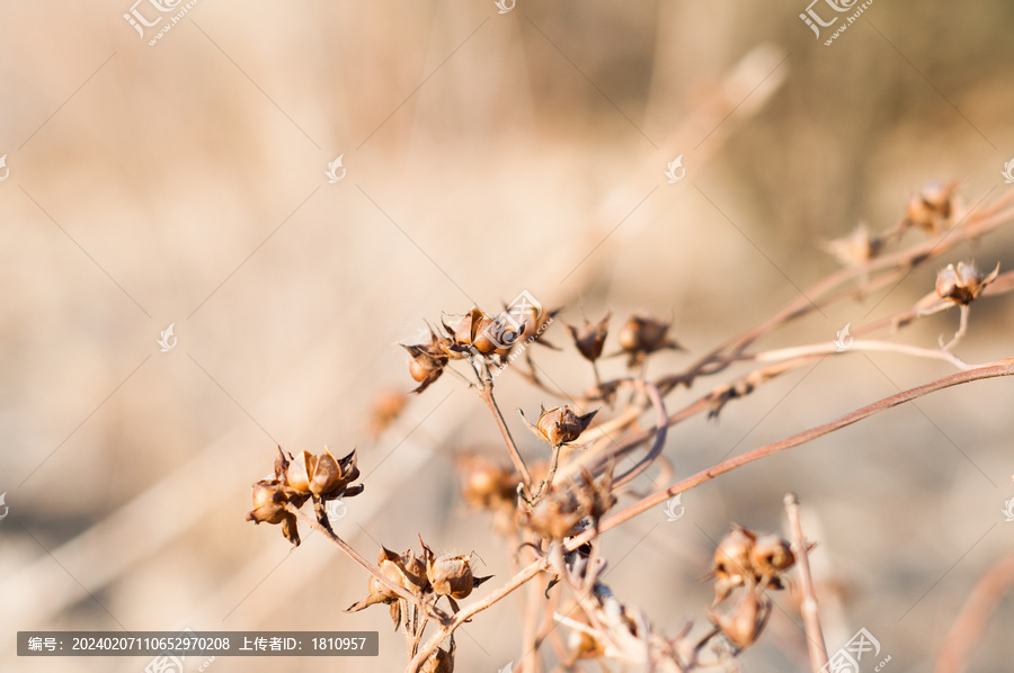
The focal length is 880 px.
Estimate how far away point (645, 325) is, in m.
0.266
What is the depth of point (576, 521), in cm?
16.9
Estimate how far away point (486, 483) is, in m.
0.279
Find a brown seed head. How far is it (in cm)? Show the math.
Pixel: (323, 475)
Edge pixels: (285, 472), (358, 477)
Apparent span = sqrt((358 - 285)**2 + (477 - 472)**2) = 73 px
Physical span ~ 1.6 cm
Distance = focal length * physical span / apparent span = 880 * 1.6 / 73 = 19.3 cm
